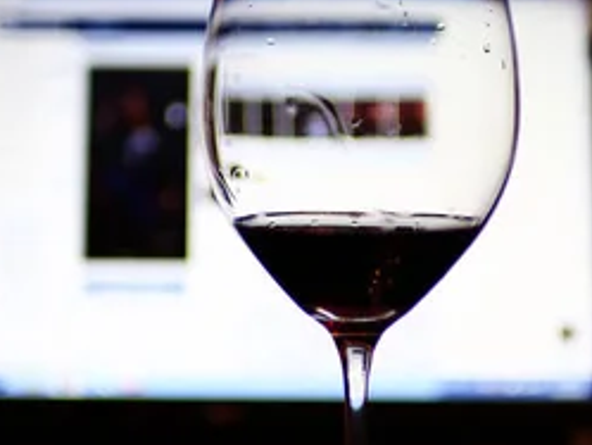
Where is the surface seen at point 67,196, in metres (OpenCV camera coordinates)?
(-0.12, -0.01, 0.75)

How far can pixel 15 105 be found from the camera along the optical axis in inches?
29.6

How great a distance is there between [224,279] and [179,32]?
0.44ft

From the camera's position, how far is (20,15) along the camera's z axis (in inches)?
29.7

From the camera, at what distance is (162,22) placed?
0.76 meters

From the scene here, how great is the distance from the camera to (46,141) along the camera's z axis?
75 cm

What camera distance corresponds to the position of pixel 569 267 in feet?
2.44

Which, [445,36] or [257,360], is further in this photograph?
[257,360]

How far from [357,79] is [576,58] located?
0.28 m

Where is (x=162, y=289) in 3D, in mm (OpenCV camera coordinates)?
(-71, 36, 750)

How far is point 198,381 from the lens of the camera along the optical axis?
29.4 inches

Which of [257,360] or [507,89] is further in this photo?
[257,360]

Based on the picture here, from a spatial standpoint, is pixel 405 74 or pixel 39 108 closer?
pixel 405 74

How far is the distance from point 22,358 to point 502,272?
0.85 ft

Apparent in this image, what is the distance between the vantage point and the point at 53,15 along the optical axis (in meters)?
0.75

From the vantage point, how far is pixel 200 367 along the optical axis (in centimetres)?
75

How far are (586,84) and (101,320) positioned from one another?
286 mm

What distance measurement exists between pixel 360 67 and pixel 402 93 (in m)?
0.02

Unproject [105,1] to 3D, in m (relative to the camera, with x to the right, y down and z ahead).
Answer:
(-0.10, -0.12, 0.76)

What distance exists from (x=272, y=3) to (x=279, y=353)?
0.94 ft

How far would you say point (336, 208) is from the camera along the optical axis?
19.5 inches
